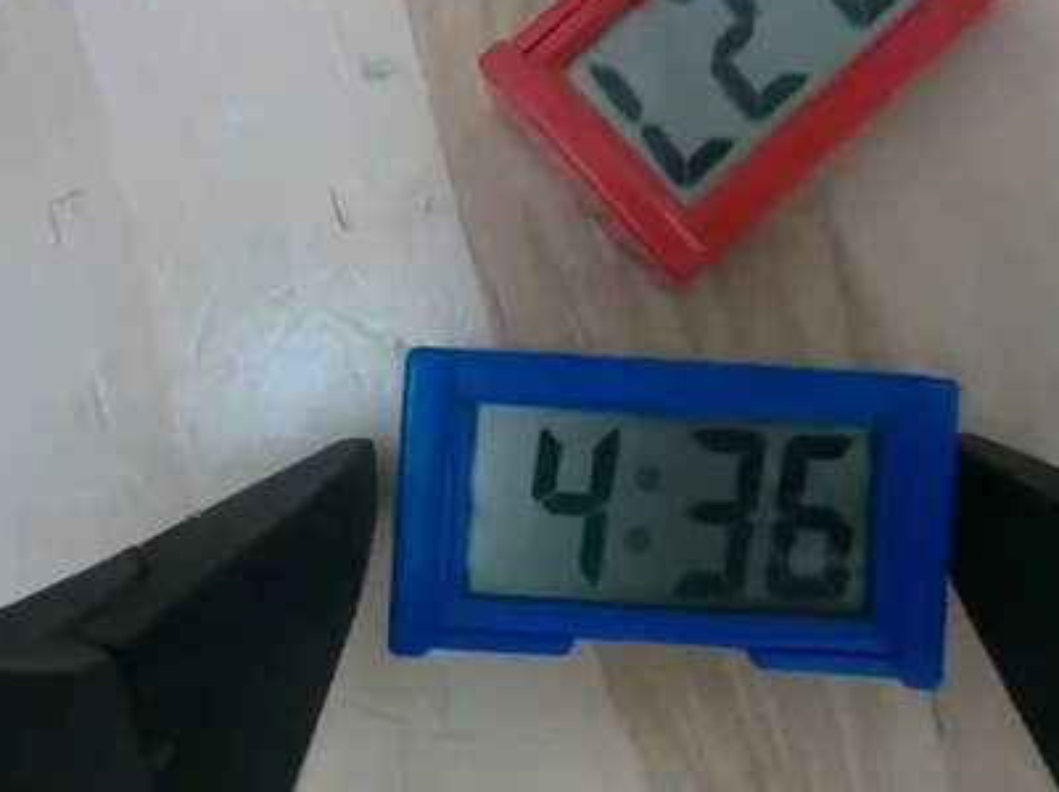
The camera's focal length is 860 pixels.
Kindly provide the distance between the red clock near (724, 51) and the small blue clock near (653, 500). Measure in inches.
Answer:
2.1
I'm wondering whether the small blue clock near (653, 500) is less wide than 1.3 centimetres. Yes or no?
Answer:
no
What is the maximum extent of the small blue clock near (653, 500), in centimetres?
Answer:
6.3
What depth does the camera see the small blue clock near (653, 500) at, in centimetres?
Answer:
9.9
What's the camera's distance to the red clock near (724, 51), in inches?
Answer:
4.0
